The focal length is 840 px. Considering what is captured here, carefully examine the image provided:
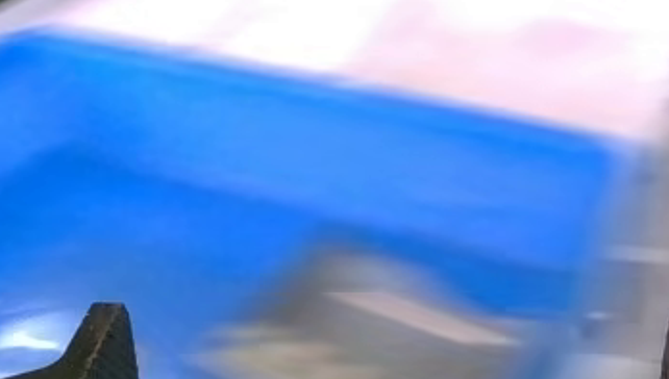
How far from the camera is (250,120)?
17.49 inches

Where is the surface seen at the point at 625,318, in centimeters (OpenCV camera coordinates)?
(12.5, 5.5, 35.4)

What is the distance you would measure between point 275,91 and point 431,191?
9.3cm

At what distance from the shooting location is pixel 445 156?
40.1 cm

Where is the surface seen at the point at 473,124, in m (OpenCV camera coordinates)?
(0.063, -0.029, 0.385)

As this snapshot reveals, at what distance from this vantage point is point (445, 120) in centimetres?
39.1

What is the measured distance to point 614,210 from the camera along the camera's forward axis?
0.36 metres

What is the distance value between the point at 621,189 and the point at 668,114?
0.558ft

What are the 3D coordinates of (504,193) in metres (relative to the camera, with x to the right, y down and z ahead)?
(0.080, 0.002, 0.395)

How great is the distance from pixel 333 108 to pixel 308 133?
2.3cm

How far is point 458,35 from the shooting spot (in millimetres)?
643

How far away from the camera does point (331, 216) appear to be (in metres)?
0.45

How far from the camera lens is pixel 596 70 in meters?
0.57

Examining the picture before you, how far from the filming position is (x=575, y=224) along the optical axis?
1.250 feet

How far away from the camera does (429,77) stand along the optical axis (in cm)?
59.5
